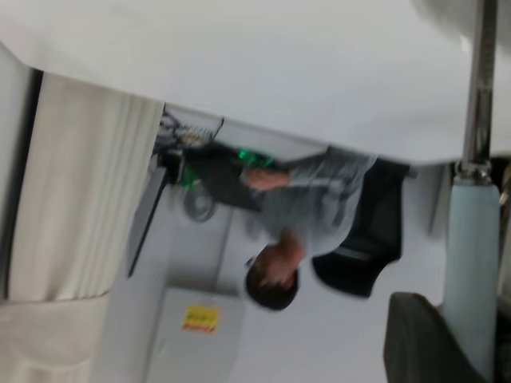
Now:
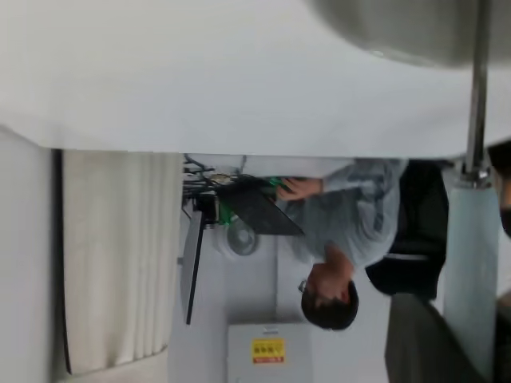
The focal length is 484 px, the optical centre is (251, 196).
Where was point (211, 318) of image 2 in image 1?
[151, 277]
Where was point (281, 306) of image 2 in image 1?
[222, 279]
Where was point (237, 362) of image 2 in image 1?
[168, 324]
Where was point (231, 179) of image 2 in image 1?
[201, 143]
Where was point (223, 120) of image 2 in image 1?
[218, 77]
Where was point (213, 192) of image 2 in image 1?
[181, 152]
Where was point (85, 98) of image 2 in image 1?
[85, 21]
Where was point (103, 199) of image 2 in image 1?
[75, 132]
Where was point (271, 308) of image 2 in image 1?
[212, 279]
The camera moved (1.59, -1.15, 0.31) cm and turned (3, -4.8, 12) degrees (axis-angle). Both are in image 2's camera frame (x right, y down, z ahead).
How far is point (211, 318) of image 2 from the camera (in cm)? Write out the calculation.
Match in image 1: (151, 277)
Lens distortion: small
Corrected for the turn = (151, 277) rotated by (-3, 4.8, -12) degrees = (213, 317)
Parallax in x = 213 - 211 = 2 px, too small to triangulate
Depth by eye ≈ 337.0 cm
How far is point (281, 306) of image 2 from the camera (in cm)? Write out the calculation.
Match in image 1: (222, 279)
Lens distortion: small
Corrected for the turn = (222, 279) rotated by (-3, 4.8, -12) degrees = (283, 305)
Parallax in x = 283 - 281 = 2 px, too small to triangulate
Depth by eye ≈ 342.1 cm
